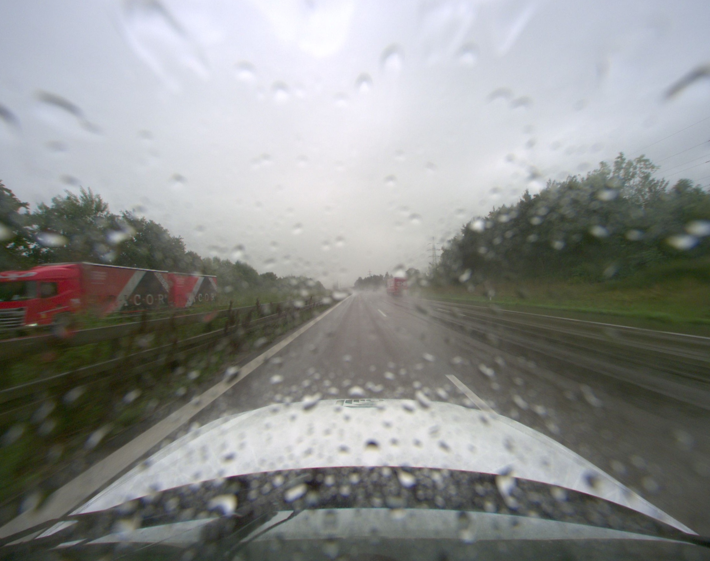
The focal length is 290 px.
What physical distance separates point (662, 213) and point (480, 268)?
28392 millimetres

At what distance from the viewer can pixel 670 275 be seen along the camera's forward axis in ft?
59.2

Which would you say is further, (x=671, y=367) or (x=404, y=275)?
(x=404, y=275)

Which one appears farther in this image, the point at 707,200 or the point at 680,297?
the point at 707,200

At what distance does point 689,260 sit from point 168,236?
59333 millimetres

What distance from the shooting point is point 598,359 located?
601cm

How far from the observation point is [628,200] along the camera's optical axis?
2313cm

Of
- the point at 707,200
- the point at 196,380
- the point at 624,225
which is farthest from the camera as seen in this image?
the point at 624,225

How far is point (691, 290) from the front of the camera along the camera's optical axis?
15867 millimetres

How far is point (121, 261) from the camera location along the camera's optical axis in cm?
3865

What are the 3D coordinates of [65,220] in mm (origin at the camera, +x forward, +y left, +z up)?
(33009, 32258, 6572)

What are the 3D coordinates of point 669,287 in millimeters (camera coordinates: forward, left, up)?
(16928, -18136, -435)

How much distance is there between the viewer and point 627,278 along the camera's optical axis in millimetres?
20589

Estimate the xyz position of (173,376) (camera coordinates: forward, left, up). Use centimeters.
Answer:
(502, 312, -164)

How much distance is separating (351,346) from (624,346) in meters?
6.87

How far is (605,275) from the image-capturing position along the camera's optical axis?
2252cm

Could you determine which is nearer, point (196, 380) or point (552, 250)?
point (196, 380)

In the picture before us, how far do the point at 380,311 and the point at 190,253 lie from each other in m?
51.4

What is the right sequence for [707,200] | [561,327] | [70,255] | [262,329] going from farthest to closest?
[70,255] > [707,200] > [561,327] > [262,329]

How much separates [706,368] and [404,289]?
167 feet

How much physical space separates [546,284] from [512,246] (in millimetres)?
6678

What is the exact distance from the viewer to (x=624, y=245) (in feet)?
71.2

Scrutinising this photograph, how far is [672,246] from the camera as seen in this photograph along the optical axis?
62.1ft
